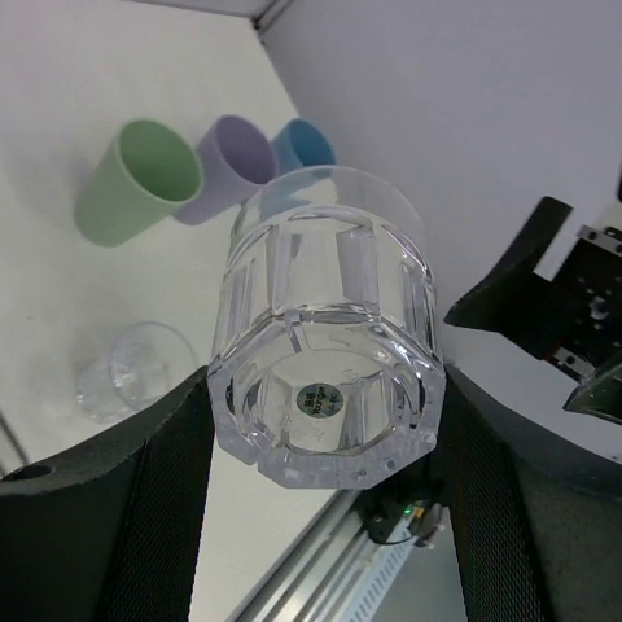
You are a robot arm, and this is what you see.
Q: Longest side of the green cup @ (149, 171) — how long? Report lengths in cm.
A: 13.9 cm
Q: Depth-wise, which is further back, the green cup @ (149, 171) or the blue cup @ (290, 148)?
A: the blue cup
